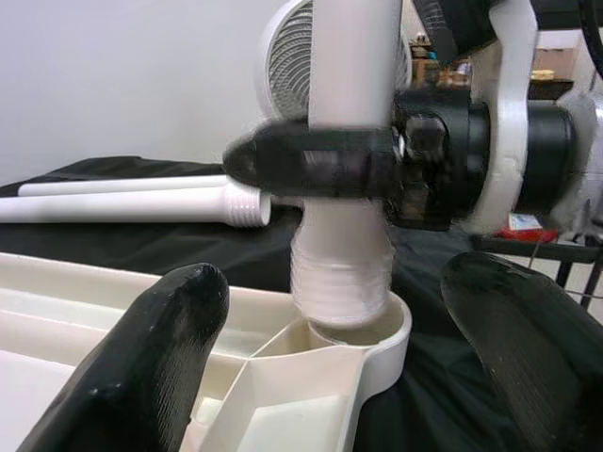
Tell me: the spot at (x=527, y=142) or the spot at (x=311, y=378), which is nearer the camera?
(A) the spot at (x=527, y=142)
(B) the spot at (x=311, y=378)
A
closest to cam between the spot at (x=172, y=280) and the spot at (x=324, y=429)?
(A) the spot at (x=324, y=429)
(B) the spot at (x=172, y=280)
B
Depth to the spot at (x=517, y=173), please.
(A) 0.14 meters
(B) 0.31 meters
A
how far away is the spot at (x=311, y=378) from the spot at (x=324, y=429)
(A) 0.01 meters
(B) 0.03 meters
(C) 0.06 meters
B
